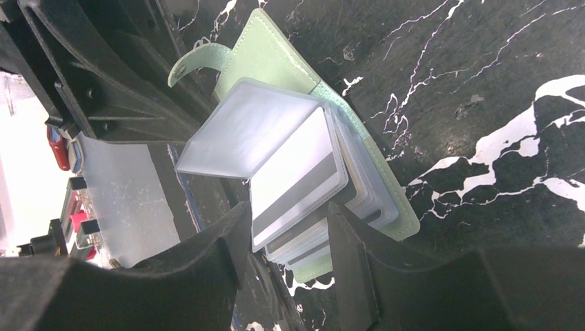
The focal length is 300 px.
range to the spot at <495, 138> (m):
0.130
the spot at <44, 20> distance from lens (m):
0.140
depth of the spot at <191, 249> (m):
0.085
